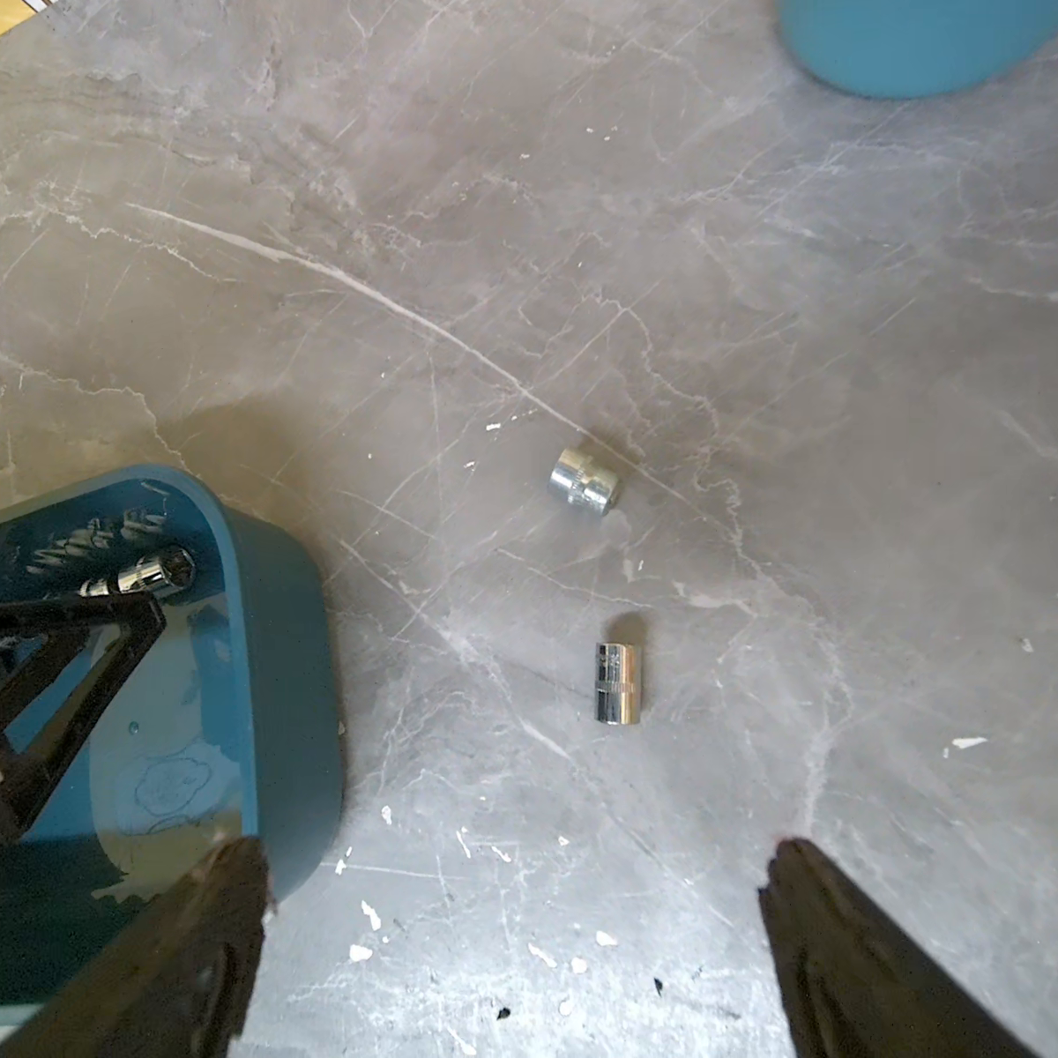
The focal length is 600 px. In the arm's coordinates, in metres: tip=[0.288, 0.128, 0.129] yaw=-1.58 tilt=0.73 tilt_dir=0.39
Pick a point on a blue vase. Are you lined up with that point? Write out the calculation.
Blue vase: pixel (888, 49)
Going straight down, the gripper lands at: (614, 755)
Gap right in the image ≈ 0.101 m
Gap up in the image ≈ 0.217 m
Image right, in the arm's axes = (cos(yaw), sin(yaw)) = (cos(-1.58), sin(-1.58)) = (-0.009, -1.000)
Image up, in the arm's axes = (-sin(yaw), cos(yaw)) = (1.000, -0.009)
Move = gap right · image right + gap up · image up = 0.101 · (-0.009, -1.000) + 0.217 · (1.000, -0.009) = (0.216, -0.103) m
New position = tip + move = (0.288, 0.128) + (0.216, -0.103) = (0.504, 0.025) m
Length of the move = √(0.216² + (-0.103)²) = 0.239 m
Lined up (within 0.02 m)? 0.239 ≥ 0.02, so no
